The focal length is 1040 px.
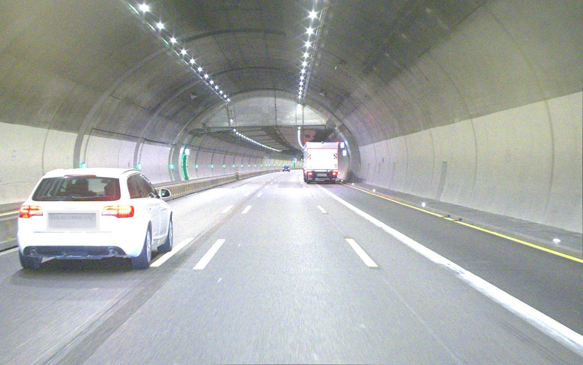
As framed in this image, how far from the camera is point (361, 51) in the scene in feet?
159

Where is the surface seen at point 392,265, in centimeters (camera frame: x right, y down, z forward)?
(157, 131, 1587)

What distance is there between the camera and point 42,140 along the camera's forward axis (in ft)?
140

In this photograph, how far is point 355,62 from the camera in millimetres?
52776

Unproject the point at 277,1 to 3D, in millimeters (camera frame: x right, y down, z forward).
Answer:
(-492, -7131, 42089)

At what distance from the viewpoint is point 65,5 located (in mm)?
32852

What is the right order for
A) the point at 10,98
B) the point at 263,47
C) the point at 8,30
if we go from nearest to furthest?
the point at 8,30, the point at 10,98, the point at 263,47

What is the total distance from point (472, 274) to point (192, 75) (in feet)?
170

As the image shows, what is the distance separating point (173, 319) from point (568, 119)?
53.6 ft

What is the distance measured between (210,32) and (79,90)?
882cm

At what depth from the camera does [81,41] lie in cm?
3851

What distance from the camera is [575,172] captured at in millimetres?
23770

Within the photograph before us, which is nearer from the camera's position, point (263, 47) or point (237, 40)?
point (237, 40)

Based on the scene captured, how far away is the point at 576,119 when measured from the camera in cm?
2362

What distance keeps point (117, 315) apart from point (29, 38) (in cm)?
2437

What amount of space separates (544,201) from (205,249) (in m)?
11.0

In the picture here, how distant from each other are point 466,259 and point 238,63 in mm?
51449

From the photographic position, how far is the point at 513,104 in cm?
2953

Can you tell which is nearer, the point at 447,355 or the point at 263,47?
the point at 447,355

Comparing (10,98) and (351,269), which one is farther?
(10,98)

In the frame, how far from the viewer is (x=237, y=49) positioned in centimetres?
5987

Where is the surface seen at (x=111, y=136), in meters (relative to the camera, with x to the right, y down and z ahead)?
(-9.87, -2.32, 57.67)

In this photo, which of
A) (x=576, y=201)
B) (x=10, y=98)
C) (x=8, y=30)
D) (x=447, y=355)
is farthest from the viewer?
(x=10, y=98)
